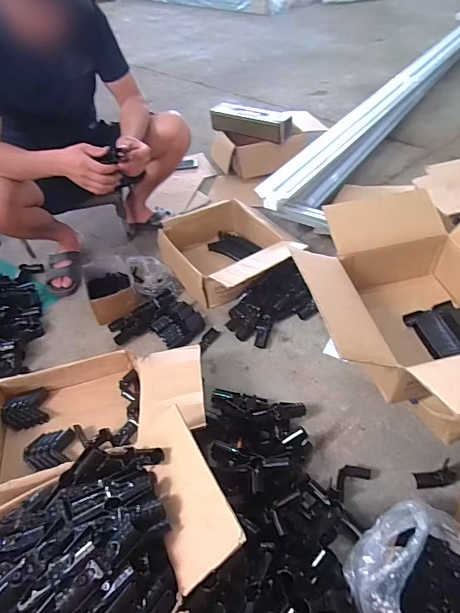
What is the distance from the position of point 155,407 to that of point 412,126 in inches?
72.30

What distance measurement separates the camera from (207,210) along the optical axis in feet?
4.483

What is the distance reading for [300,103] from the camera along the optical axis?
7.220 ft

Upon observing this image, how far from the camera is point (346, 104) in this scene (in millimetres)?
2310

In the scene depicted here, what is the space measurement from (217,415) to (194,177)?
1.237m

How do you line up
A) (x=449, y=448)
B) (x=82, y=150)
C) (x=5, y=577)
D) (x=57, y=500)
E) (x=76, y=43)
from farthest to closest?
(x=76, y=43), (x=82, y=150), (x=449, y=448), (x=57, y=500), (x=5, y=577)

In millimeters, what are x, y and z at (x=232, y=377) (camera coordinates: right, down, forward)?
(5, 183, 1025)

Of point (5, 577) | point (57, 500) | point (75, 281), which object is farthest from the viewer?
point (75, 281)

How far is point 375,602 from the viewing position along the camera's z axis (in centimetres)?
58.7

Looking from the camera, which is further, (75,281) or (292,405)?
(75,281)

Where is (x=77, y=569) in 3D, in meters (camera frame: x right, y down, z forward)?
(-0.213, 0.369, 0.560)

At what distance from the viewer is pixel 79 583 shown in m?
0.553

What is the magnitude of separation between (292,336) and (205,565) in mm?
630

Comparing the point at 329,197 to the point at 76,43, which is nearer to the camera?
the point at 76,43

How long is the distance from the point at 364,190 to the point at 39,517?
130.1cm

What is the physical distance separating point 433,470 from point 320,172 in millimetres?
990

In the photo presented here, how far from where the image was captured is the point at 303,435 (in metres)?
0.827

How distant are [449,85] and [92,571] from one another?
2.659 metres

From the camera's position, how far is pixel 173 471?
0.680 meters

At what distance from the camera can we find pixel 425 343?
0.871 m

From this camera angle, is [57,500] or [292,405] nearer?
[57,500]

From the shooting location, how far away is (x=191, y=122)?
7.829 feet

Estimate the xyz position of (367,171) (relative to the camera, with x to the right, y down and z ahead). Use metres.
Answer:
(0.604, -0.594, 1.756)
